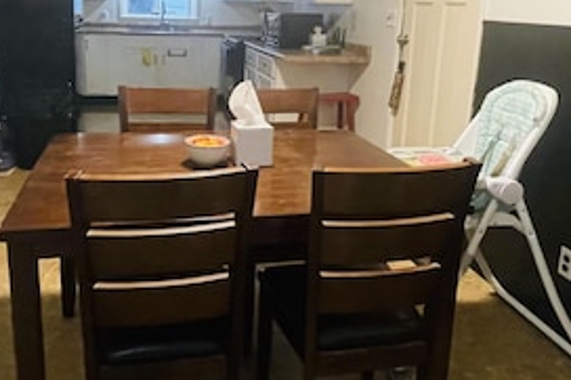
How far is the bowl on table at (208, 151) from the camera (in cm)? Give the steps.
Edge pixels: (185, 151), (231, 151)
Real span ≈ 14.7 cm
Span in the image = 231 - 185 = 46 px
Focal length ≈ 530 px
Depth = focal length * real span / span in the image = 530 * 14.7 / 46 = 169.4 cm
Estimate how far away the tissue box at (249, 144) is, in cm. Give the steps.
Edge pixels: (251, 124), (251, 169)
Real span ≈ 14.0 cm
Span in the image = 169 - 124 = 45 px
Depth = focal length * real span / span in the image = 530 * 14.0 / 45 = 164.9 cm
